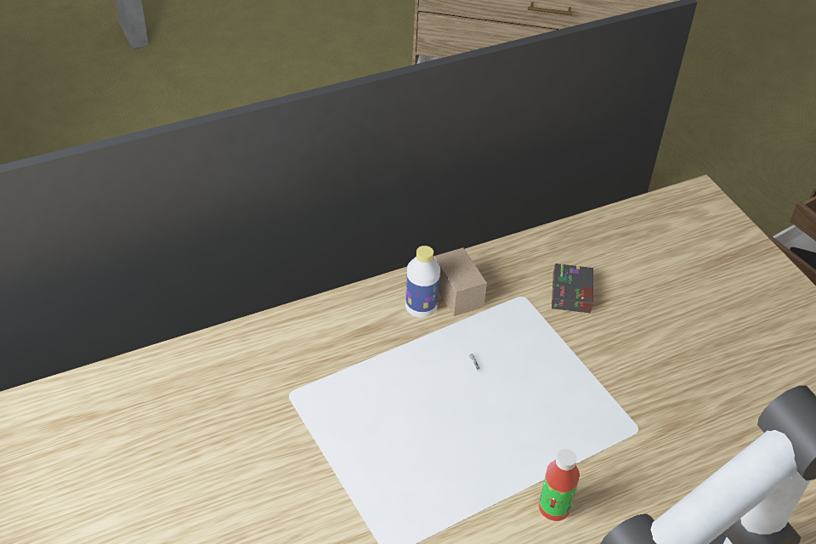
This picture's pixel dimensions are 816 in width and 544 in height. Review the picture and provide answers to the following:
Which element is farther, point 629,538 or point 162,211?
point 162,211

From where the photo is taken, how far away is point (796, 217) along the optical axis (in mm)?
3049

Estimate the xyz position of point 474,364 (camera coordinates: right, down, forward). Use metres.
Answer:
(0.119, 0.165, 1.927)

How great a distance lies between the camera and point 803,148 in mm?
3865

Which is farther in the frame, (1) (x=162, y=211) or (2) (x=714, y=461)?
(1) (x=162, y=211)

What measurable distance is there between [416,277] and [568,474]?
481 mm

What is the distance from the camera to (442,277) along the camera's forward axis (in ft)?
6.606

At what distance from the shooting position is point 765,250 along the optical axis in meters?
2.170

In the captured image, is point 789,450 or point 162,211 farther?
point 162,211

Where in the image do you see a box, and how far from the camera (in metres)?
(461,282), 1.981 metres

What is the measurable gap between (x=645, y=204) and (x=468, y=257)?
45.8cm

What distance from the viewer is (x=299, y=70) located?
408.3cm

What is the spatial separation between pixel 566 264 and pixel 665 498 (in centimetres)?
51.4

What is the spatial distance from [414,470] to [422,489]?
1.48 inches

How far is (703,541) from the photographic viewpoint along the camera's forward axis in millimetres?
1402

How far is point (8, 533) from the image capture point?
1667mm

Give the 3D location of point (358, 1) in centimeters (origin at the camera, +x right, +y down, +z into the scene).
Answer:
(-20.4, -111.3, 443.1)

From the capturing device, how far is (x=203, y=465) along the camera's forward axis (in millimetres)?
1766
